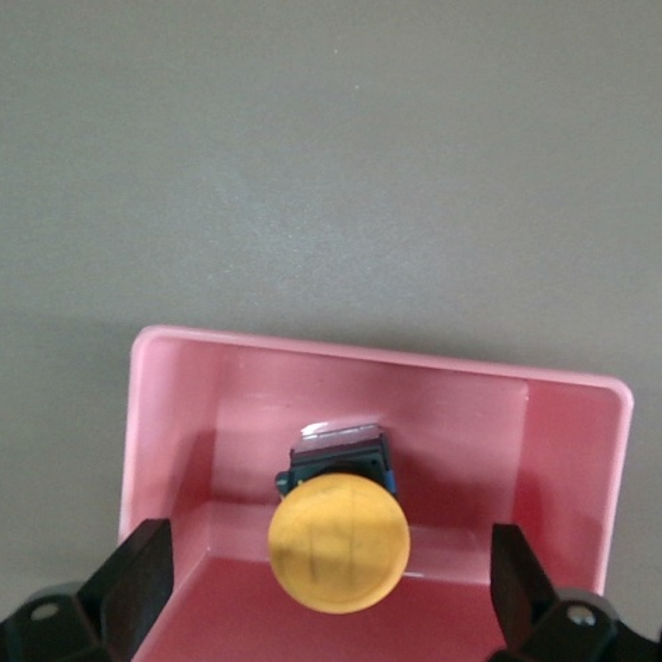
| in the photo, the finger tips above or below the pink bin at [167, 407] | below |
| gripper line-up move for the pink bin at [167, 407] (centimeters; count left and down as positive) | +5.4, -3.7 |
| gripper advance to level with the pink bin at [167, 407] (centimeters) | 1.2 |
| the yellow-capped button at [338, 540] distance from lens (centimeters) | 14.5 |
